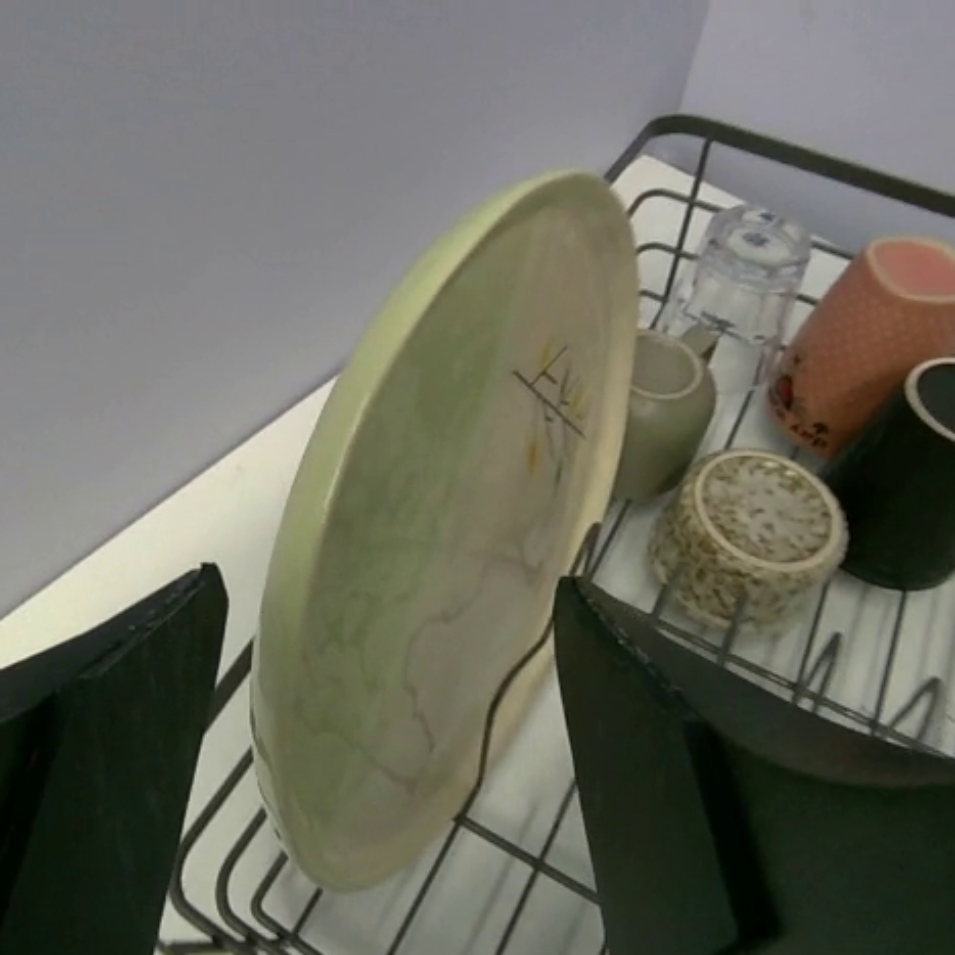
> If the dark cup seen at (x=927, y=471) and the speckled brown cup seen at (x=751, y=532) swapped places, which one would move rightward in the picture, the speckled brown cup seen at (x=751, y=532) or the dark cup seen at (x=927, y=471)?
the speckled brown cup
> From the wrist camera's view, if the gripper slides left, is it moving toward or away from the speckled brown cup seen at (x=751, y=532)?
away from
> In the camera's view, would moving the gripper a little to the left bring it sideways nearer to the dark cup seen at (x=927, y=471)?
no
